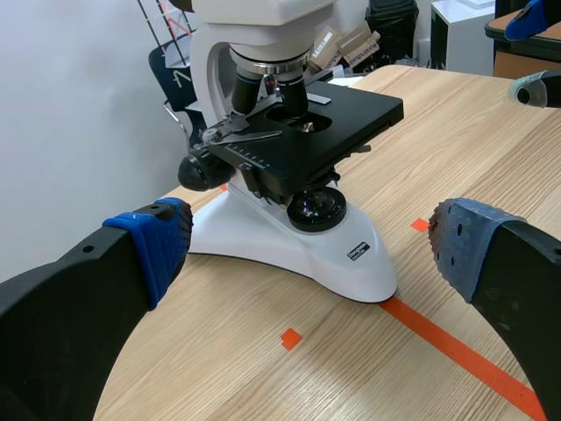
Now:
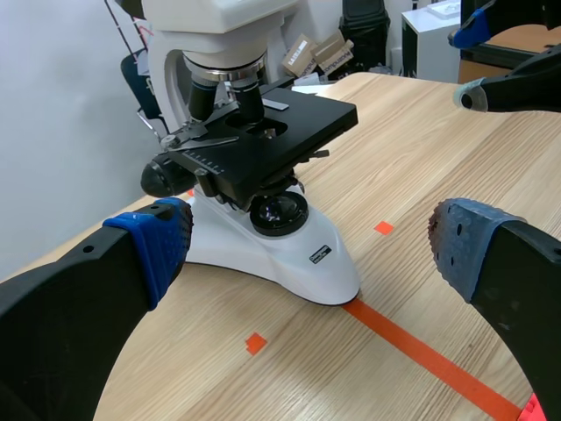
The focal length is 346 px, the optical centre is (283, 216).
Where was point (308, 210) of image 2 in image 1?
[347, 206]
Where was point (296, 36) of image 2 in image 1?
[322, 28]
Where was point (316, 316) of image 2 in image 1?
[352, 313]
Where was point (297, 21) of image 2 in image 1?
hidden
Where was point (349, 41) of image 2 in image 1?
[375, 33]
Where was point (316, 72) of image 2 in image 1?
[340, 64]
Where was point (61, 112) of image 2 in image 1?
[92, 105]
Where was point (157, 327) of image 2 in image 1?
[192, 319]
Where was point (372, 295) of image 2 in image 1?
[409, 293]
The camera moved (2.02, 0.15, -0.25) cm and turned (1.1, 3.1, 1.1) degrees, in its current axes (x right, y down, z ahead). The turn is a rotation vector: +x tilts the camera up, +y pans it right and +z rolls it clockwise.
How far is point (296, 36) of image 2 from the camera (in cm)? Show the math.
Same point in image 1: (322, 28)
Lens distortion: small
With the camera's turn undone = (322, 28) rotated by (-1.1, -3.1, -1.1) degrees = (299, 37)
Disparity in x = 299 - 296 = 3 px, too small to triangulate
Estimated depth ≈ 224.3 cm
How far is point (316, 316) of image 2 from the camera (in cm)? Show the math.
Same point in image 1: (352, 313)
Lens distortion: small
With the camera's turn undone = (352, 313) rotated by (-1.1, -3.1, -1.1) degrees = (335, 318)
Disparity in x = 335 - 316 = 19 px
Pixels from centre = 335 - 283 = 52 px
Depth = (focal length * move right - pixels from centre * move ahead) / disparity = (346 * 2.02 - 52 * (-0.25)) / 19 = (698.92 - (-13)) / 19 = 711.92 / 19 = 37.5 cm
